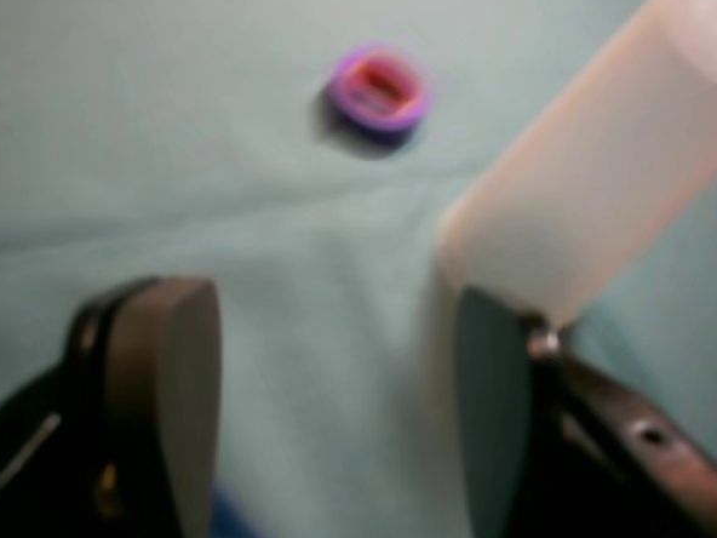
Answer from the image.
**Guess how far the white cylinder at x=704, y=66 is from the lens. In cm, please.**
roughly 22.1 centimeters

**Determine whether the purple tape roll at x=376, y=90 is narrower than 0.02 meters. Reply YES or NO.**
NO

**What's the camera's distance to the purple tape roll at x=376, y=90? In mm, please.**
roughly 335 millimeters

